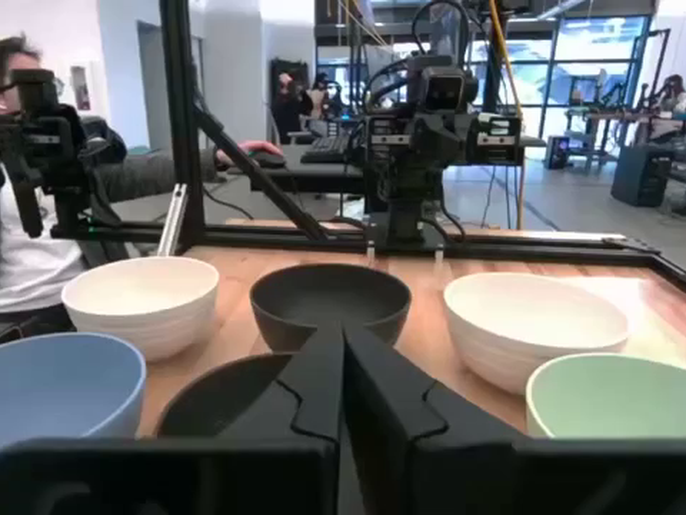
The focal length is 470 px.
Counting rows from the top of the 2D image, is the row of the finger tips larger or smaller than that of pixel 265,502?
The row number is smaller for the finger tips.
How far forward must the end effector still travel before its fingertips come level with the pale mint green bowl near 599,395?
170 mm along the approach axis.
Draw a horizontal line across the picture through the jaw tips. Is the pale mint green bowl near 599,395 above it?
No.
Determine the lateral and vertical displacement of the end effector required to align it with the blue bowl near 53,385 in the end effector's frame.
That's 201 mm to the left and 157 mm down.
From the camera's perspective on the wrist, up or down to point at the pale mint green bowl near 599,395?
It has to go down to point at the pale mint green bowl near 599,395.
